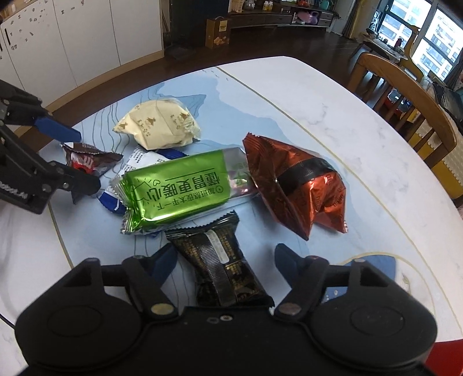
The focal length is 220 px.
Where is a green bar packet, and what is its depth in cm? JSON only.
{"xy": [176, 190], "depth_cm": 15.2}
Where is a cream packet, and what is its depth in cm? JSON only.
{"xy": [159, 127], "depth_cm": 16.3}
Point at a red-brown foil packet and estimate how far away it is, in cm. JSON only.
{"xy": [295, 182], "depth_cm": 14.0}
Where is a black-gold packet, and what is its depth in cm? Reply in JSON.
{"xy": [220, 265], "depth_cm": 13.5}
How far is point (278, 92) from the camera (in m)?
0.28
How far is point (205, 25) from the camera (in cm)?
157.0
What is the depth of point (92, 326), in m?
0.04
